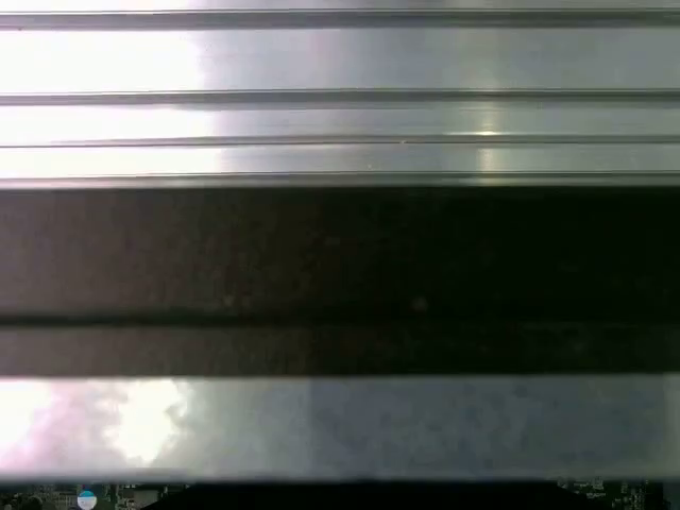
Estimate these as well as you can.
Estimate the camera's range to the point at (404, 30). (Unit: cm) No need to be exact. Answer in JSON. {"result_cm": 20}
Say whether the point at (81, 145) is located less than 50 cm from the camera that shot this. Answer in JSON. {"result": true}
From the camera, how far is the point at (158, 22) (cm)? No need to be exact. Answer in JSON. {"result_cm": 20}
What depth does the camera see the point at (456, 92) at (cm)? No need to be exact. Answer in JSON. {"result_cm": 20}
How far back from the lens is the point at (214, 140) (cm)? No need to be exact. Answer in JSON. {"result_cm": 21}
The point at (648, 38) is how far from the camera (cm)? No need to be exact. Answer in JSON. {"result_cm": 20}
